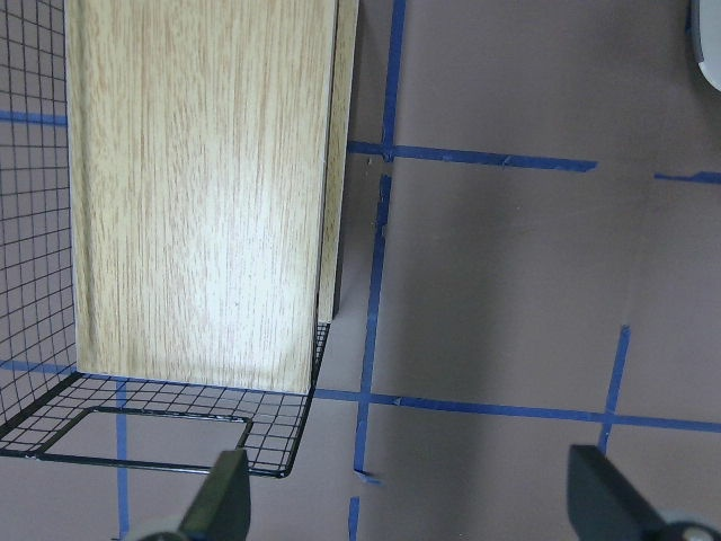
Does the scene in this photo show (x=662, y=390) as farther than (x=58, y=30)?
Yes

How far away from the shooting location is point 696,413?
51.0cm

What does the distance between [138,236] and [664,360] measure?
0.475 metres

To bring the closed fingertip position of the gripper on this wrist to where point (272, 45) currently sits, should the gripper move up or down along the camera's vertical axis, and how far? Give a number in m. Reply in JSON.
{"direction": "up", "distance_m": 0.191}

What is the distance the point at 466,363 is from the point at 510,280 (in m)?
0.091

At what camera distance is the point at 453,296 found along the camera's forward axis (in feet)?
1.605

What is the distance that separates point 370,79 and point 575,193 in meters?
0.207

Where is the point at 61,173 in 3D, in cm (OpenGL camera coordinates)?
(-27.8, 8.8, -47.6)

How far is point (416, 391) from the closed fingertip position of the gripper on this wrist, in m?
0.359

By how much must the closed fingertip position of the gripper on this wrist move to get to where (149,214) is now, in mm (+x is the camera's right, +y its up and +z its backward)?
(-147, 93, -165)

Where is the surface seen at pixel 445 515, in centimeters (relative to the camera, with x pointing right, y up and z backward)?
(8.3, -25.7, -54.3)

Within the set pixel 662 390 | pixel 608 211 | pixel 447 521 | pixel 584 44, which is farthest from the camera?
pixel 447 521

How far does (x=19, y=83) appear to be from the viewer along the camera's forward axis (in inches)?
17.89

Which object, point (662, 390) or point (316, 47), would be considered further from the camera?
point (662, 390)

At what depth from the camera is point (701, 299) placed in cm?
48.4

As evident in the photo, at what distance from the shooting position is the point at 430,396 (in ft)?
1.681

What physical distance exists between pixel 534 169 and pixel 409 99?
0.414ft

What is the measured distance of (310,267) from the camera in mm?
373

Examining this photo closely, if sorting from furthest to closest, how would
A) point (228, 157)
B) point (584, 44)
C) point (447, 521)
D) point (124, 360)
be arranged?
point (447, 521), point (584, 44), point (124, 360), point (228, 157)

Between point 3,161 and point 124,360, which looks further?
point 3,161

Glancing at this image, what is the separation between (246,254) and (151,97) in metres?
0.109

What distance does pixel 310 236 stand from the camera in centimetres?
36.5

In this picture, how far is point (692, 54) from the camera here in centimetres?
43.7

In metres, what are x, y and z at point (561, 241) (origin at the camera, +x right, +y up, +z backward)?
(0.179, 0.025, -0.475)

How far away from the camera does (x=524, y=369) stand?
504 millimetres

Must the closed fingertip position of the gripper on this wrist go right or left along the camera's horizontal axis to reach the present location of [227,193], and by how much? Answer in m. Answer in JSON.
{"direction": "left", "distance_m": 0.098}

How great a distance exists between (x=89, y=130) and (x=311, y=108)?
0.139 m
